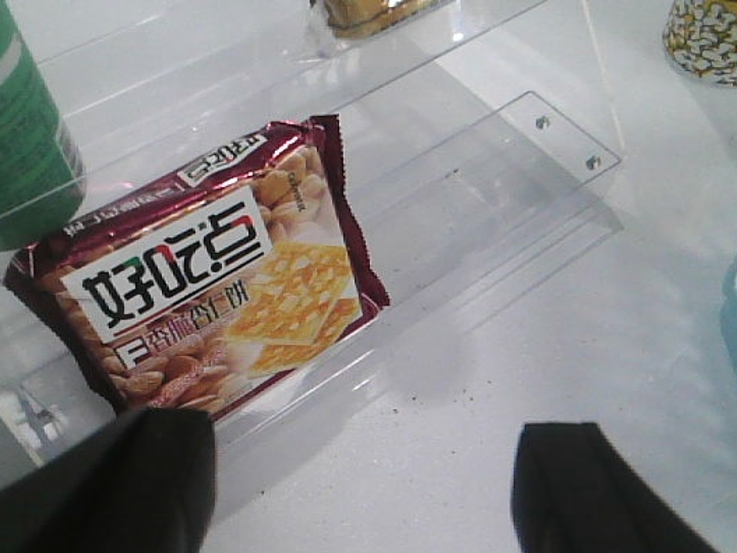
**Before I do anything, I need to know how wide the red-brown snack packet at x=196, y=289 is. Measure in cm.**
13.6 centimeters

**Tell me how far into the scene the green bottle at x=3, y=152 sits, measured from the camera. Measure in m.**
0.253 meters

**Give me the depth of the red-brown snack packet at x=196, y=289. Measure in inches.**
11.2 inches

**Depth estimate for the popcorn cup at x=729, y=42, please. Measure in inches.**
18.3 inches

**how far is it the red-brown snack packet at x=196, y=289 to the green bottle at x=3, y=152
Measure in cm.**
8.5 centimeters

